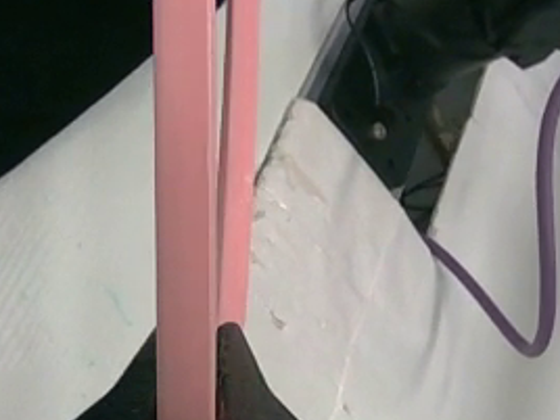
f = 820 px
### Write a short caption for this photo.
Pink bars stand out against a white covering, with a purple cord at the right.

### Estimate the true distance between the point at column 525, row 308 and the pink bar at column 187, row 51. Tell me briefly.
My estimate is 50.3cm.

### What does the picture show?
It shows long pink bars over a wrinkled white surface, with a purple cord and some dark equipment on the right.

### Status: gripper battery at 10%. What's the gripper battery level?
The gripper battery is at 10%.

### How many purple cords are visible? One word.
One

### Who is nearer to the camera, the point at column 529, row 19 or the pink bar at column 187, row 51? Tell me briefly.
The pink bar at column 187, row 51 is closer to the camera.

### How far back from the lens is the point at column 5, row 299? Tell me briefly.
Its depth is about 28.7cm.

